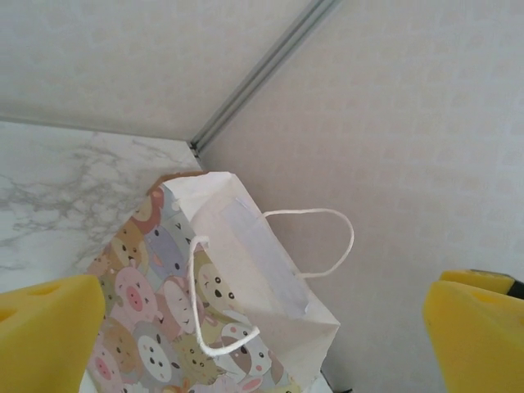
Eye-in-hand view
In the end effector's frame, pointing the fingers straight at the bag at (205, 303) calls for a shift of 50 millimetres to the left and 143 millimetres down.
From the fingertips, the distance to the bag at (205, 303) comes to 195 millimetres.
